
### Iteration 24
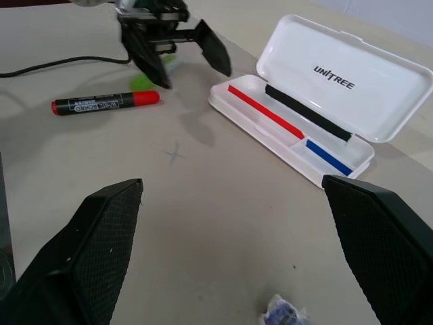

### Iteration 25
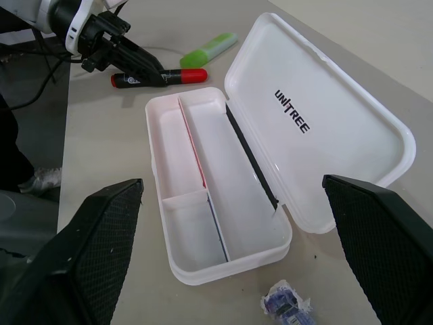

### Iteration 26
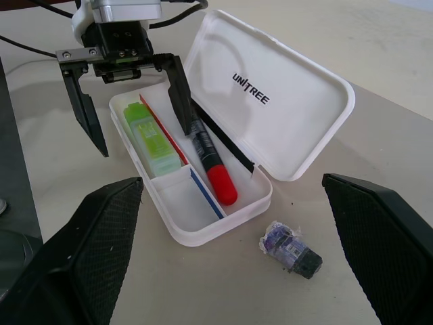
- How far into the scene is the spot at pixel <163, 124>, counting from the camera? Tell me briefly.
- Depth: 291 mm.
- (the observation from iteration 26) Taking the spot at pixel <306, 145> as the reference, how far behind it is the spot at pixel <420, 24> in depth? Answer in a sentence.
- That's about 297 mm.
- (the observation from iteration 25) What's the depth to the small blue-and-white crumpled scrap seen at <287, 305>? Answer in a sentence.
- The camera is 155 mm from the small blue-and-white crumpled scrap seen at <287, 305>.
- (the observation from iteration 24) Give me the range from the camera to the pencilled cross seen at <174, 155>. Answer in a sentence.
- The depth is 279 mm.
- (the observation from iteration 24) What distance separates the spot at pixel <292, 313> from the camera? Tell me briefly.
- Around 168 mm.
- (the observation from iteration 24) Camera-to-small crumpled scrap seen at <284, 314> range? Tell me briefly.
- Around 167 mm.
